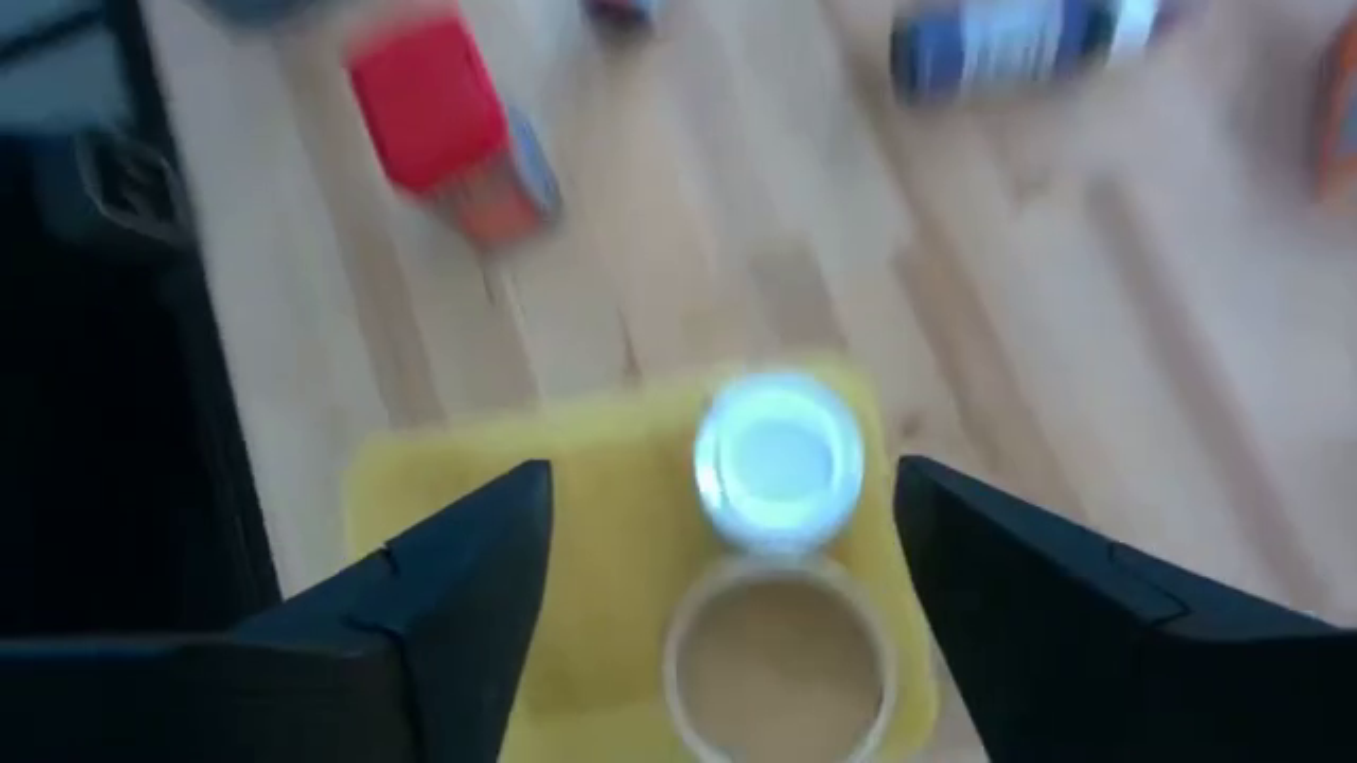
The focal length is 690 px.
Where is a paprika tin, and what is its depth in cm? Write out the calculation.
Location: (459, 151)
Endpoints: (384, 169), (509, 107)
Size in pixels = √((509 - 384)² + (169 - 107)²) = 140 px
True size ≈ 4.9 cm
Distance from the camera = focal length × true size / size in pixels = 690 × 4.9 / 140 = 24.2 cm
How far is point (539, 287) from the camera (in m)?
0.311
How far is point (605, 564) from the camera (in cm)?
29.0
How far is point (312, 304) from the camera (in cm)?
32.3
